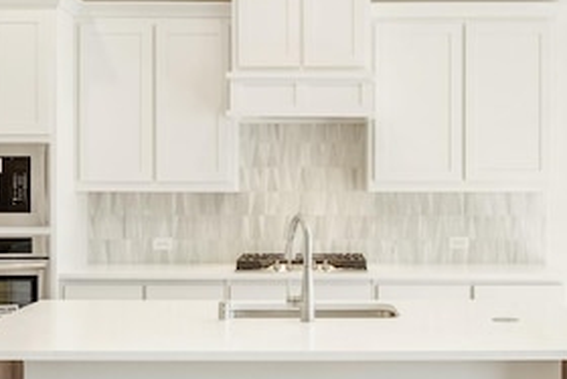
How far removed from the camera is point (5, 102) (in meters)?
5.08

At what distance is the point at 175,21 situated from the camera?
5.40 meters

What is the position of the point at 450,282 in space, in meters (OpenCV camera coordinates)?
(0.87, 0.49, 5.04)

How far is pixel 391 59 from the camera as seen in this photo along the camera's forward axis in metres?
5.37

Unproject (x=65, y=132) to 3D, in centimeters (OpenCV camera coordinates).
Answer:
(-117, -30, 526)

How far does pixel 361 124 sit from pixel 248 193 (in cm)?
78

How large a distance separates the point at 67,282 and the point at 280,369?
93.3 inches

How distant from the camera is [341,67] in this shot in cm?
513

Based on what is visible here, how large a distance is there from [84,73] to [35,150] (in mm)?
552

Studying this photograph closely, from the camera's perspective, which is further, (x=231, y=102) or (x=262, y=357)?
(x=231, y=102)

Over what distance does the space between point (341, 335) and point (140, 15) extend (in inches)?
120

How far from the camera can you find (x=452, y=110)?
534cm

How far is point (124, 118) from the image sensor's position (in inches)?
212

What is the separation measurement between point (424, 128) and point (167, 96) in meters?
1.43

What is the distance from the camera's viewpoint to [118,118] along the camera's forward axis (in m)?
5.40

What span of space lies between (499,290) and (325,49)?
1560 millimetres

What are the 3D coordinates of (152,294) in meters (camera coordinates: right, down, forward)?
(-0.68, 0.55, 5.07)

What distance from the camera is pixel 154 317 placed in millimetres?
3267

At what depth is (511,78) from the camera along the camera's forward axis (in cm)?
532

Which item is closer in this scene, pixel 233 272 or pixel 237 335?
pixel 237 335

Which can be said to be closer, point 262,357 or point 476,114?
point 262,357
